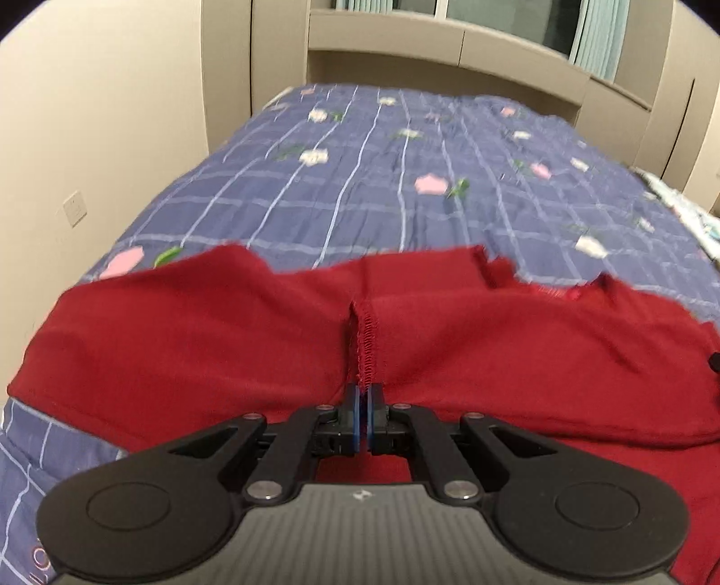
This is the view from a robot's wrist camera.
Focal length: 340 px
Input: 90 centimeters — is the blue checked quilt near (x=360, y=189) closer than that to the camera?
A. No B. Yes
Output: B.
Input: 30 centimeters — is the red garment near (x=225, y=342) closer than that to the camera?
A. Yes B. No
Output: A.
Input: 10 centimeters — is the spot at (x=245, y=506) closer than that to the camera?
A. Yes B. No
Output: A.
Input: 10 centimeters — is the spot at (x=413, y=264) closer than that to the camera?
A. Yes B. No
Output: B.
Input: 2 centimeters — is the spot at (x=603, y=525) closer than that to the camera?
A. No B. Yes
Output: A.
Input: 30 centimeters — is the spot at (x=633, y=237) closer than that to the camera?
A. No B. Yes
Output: A.
